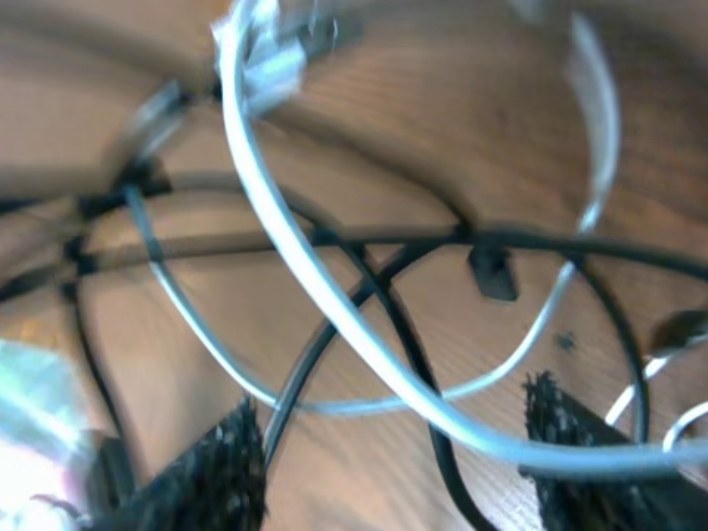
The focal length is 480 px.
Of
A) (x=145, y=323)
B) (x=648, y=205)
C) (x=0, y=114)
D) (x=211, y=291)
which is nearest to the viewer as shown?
(x=648, y=205)

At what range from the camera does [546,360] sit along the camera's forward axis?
0.697 feet

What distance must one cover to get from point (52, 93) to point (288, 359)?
2.080 feet

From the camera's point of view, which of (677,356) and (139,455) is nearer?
(677,356)

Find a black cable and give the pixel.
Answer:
(413, 353)

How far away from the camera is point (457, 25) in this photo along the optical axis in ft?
1.09

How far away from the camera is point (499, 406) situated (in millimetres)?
223

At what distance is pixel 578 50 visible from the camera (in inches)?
9.87

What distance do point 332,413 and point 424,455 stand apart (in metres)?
0.08

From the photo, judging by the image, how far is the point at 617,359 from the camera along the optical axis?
0.19 m

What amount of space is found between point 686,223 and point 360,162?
23.2 cm

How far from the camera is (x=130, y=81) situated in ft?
2.55

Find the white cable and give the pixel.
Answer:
(356, 319)

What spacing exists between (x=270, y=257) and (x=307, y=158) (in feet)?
0.31

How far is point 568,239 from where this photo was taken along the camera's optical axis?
0.22 meters

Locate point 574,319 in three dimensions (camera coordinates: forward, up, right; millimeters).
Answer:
(209, -24, 99)

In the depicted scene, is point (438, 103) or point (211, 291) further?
point (211, 291)

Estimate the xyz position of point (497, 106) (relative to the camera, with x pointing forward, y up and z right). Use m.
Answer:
(0.282, 0.095, 0.087)

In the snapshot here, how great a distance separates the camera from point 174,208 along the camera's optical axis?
0.66 metres
